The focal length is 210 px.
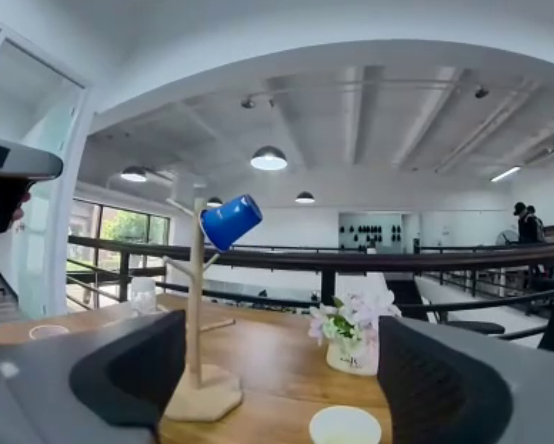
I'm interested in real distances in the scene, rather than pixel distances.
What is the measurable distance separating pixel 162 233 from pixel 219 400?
7458 millimetres

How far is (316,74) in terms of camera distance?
2.871 meters

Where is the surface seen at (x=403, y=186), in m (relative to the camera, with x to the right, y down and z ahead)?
(3.927, -1.079, 6.041)

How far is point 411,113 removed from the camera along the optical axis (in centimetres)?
357.7

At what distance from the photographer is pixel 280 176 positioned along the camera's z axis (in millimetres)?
7028

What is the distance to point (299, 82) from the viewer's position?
302.7 centimetres

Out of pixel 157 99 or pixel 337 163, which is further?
pixel 337 163

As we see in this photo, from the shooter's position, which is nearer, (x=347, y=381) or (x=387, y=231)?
(x=347, y=381)

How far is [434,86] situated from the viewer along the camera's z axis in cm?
267.4

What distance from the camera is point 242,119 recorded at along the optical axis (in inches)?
158.42

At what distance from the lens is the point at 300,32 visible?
1031 millimetres

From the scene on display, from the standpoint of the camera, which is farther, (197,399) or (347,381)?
(347,381)

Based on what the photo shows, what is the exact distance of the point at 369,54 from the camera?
992mm

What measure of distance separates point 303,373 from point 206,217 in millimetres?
366

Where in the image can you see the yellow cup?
(344, 443)

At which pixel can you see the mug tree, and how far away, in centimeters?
[194, 297], 31.9 centimeters

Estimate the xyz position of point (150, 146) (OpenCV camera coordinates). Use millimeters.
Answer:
(-3012, -1773, 4495)

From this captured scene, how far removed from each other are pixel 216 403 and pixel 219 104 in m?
4.123

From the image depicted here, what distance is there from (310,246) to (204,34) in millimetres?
6084
